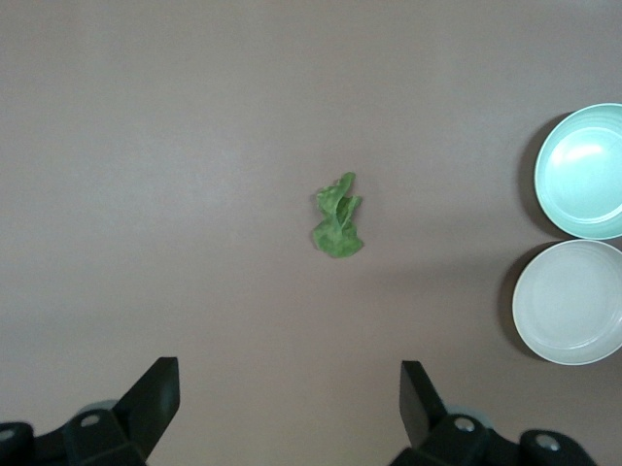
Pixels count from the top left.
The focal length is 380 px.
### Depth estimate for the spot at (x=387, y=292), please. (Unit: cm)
approximately 59.6 centimetres

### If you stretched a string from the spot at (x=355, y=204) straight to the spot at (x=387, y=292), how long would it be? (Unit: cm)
approximately 15.2 centimetres

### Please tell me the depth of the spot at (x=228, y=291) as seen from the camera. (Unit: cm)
approximately 59.8 centimetres

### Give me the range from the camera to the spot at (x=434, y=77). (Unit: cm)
approximately 55.9 centimetres

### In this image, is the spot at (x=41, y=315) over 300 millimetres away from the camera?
yep

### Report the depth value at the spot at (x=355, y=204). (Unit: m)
approximately 0.558 metres

